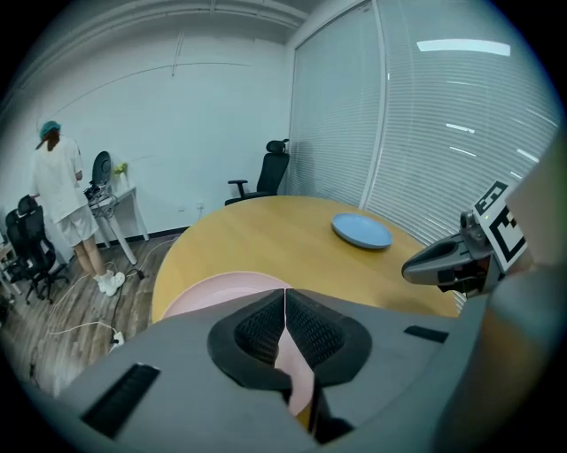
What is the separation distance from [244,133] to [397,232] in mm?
1821

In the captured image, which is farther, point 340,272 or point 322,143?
point 322,143

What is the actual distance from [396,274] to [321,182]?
1050mm

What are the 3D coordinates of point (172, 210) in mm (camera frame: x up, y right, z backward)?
(210, -1529, -1514)

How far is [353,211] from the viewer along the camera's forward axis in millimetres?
732

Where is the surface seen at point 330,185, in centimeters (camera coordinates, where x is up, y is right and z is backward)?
(35.1, 39.6, -111.2)

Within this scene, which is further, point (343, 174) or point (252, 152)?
point (252, 152)

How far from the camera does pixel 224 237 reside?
425 mm

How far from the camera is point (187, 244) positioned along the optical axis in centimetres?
37.2

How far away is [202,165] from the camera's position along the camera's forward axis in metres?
1.44

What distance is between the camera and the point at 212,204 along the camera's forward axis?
1.73m

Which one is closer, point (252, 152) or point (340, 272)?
point (340, 272)

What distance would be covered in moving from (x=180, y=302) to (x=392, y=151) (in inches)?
42.14

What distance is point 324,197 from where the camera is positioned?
1202 mm

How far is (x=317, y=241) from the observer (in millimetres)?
450

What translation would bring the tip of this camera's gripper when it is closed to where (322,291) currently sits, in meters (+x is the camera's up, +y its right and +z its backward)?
(-0.094, 0.077, -0.165)

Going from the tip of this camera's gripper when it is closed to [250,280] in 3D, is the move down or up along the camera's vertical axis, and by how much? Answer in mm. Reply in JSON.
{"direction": "down", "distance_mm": 55}

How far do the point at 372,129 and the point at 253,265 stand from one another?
1012mm

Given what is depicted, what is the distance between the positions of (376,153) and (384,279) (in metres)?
0.75

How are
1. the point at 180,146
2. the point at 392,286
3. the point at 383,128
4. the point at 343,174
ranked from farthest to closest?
1. the point at 180,146
2. the point at 343,174
3. the point at 383,128
4. the point at 392,286

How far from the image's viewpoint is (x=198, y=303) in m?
0.20

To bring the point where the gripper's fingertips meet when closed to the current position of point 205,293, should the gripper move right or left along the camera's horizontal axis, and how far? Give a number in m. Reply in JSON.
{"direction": "left", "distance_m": 0.157}

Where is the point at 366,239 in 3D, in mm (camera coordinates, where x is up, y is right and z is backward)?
(-54, 317, -474)

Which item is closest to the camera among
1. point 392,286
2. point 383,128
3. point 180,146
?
point 392,286

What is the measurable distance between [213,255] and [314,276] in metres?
0.28

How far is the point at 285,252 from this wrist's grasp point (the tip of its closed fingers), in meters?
0.28

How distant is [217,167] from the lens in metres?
1.53
